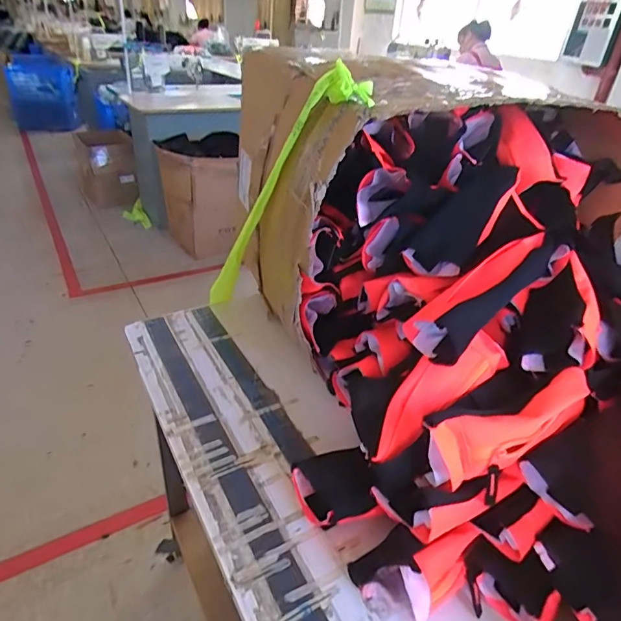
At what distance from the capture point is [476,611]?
473mm

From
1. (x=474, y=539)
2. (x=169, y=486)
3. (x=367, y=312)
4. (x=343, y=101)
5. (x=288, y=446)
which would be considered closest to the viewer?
(x=474, y=539)

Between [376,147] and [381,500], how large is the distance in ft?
1.678

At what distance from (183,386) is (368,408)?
321 mm

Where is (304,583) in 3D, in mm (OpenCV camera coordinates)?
(-7, 296, 490)

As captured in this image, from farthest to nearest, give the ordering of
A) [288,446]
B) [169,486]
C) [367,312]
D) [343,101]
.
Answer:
[169,486] → [367,312] → [288,446] → [343,101]

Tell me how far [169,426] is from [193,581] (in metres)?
0.720

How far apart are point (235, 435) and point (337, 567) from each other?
0.233 meters

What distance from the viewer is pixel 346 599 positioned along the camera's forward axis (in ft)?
1.576

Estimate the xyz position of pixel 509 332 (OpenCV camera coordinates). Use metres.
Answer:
(0.293, 0.032, 0.664)

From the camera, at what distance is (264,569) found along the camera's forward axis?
1.642 ft

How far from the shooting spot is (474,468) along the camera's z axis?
0.470 meters

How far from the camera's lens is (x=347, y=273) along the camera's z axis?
0.744 metres

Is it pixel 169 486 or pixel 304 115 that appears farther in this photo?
pixel 169 486

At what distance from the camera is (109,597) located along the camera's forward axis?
1.134m

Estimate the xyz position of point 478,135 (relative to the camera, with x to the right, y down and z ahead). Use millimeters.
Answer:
(293, -307, 792)

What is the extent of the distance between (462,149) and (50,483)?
4.964 feet

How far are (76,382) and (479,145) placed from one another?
5.358ft

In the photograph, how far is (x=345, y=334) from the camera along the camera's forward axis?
0.757 meters

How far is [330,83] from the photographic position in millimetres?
578

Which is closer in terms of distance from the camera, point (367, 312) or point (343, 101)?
point (343, 101)

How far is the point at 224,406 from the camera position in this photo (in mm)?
703

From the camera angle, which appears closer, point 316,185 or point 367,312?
point 316,185
